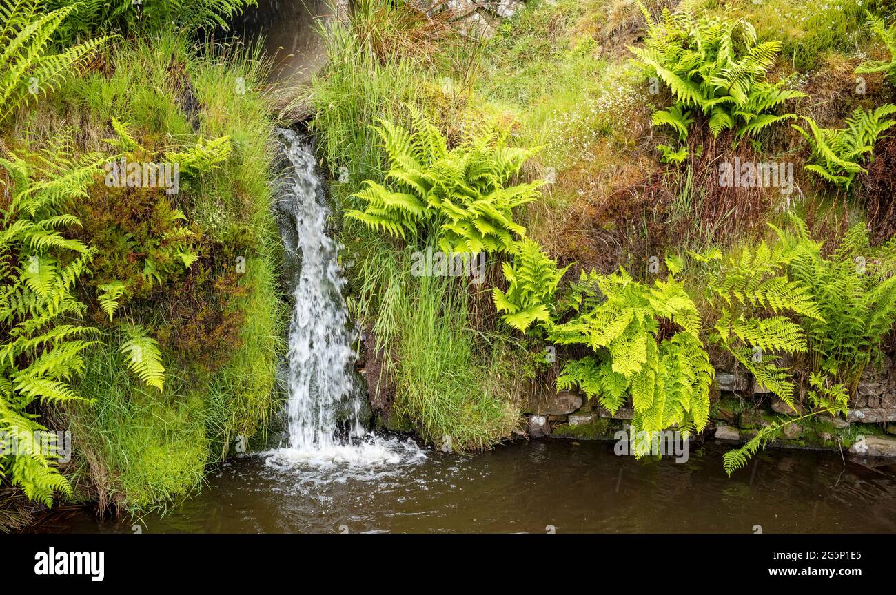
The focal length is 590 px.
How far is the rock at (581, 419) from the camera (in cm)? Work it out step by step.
Endpoints: (567, 419), (594, 419)
Actual size ≈ 27.8 cm
Size in pixels = 594 - 567 = 27 px
Distance from the camera = focal length × actual size / size in pixels = 590 × 27.8 / 27 = 607.5 cm
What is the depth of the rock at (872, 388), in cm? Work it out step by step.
Endpoints: (857, 387), (887, 387)
Actual size ≈ 29.3 cm
Size in pixels = 887 - 857 = 30 px
Distance from the camera = focal length × actual size / size in pixels = 590 × 29.3 / 30 = 576.2 cm
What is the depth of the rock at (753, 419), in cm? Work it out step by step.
Endpoints: (739, 421), (768, 421)
Actual size ≈ 28.7 cm
Size in pixels = 768 - 739 = 29 px
Distance from the camera = focal length × actual size / size in pixels = 590 × 28.7 / 29 = 583.9 cm
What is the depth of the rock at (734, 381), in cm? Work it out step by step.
Endpoints: (715, 382), (748, 381)
Actual size ≈ 33.4 cm
Size in pixels = √((748 - 715)² + (382 - 381)²) = 33 px
Distance from the camera = focal length × actual size / size in pixels = 590 × 33.4 / 33 = 597.2 cm
